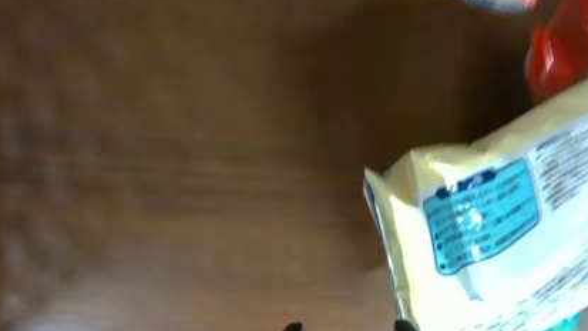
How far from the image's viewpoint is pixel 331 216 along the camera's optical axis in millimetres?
281

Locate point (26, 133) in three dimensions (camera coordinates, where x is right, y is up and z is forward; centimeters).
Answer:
(-15.0, 1.8, 28.2)

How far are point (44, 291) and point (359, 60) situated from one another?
23.7cm

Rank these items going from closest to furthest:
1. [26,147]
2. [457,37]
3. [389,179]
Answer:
[389,179]
[457,37]
[26,147]

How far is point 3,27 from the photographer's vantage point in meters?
0.27

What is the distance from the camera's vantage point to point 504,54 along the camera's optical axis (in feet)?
0.84

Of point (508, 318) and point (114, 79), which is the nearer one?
point (508, 318)

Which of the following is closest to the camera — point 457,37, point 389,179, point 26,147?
point 389,179

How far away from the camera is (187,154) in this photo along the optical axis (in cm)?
27.9

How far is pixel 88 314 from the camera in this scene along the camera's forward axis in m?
0.30

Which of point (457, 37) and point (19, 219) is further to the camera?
point (19, 219)

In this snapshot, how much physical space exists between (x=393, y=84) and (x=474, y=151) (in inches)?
3.36

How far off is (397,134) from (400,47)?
0.05m

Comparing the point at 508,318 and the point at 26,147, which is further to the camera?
the point at 26,147

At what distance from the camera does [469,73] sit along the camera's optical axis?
25.9 centimetres

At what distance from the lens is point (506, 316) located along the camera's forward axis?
20.6cm

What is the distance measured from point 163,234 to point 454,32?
20.9 centimetres

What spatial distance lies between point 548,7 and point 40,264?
33.7 cm

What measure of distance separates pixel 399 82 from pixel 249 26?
0.09 m

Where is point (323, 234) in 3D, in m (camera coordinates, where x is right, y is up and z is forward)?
(0.019, -0.043, 0.283)

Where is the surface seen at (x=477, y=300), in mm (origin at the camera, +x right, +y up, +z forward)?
(83, -61, 199)

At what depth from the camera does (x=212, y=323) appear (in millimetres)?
299

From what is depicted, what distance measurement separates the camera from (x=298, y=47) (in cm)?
26.3
